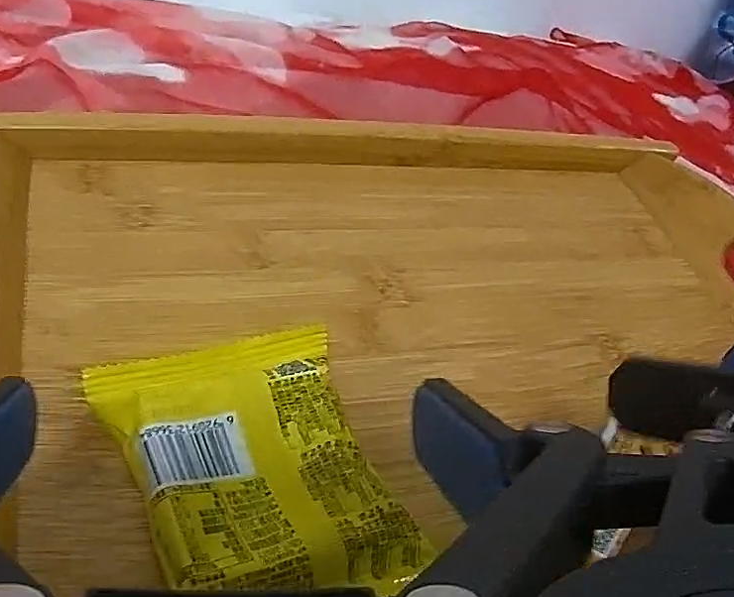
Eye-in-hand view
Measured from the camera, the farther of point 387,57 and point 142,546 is point 387,57.
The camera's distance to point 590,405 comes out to 25.8 cm.
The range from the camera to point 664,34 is 67.8 cm.
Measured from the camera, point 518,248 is 31.4 cm away.
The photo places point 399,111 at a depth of 39.1 cm.
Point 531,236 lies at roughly 32.2 cm from the camera.
